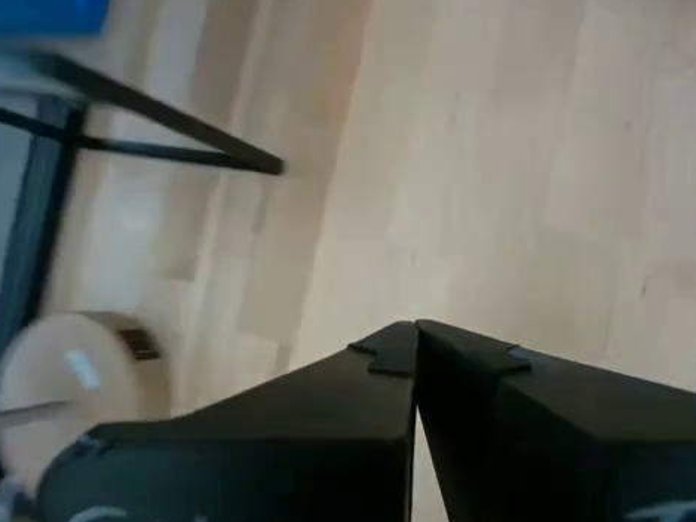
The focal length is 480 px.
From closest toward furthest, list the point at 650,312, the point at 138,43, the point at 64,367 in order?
the point at 650,312 → the point at 64,367 → the point at 138,43

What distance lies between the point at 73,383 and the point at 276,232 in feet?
0.610

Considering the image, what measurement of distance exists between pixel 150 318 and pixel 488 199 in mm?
275

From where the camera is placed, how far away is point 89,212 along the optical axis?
0.424m

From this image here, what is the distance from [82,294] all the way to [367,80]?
297 millimetres

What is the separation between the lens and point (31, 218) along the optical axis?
0.435m

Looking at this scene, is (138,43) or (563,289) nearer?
(563,289)

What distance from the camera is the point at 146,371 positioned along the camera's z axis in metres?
0.346

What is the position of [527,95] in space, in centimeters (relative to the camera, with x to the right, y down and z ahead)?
(11.6, -10.6, 30.5)

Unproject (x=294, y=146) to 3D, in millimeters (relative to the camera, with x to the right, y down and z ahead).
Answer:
(-39, -85, 359)

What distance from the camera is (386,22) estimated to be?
1.128 ft

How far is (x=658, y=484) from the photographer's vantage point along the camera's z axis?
39 millimetres

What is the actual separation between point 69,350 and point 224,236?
142 mm

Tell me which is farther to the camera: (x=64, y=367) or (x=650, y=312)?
(x=64, y=367)

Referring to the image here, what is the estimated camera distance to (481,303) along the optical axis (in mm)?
302

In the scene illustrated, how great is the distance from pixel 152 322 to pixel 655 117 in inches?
15.00

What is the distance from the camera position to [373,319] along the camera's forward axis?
0.324 metres

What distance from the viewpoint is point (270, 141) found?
1.203 ft

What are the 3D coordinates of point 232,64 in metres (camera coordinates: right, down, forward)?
(-0.092, -0.157, 0.387)

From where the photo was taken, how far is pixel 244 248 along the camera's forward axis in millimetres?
365

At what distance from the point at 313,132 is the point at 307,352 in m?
0.159

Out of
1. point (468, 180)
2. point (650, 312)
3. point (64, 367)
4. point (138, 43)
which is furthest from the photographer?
point (138, 43)

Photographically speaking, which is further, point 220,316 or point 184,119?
point 220,316
